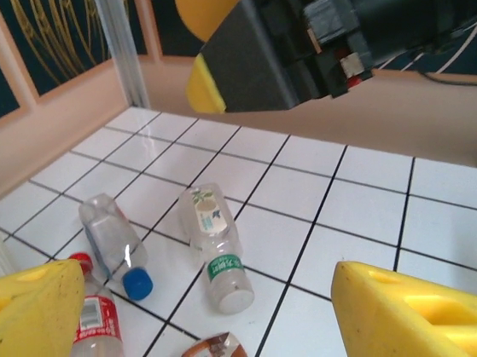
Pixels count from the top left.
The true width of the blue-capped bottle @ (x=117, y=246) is 5.4 centimeters.
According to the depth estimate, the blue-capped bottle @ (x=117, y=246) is 39.9 centimeters from the camera.
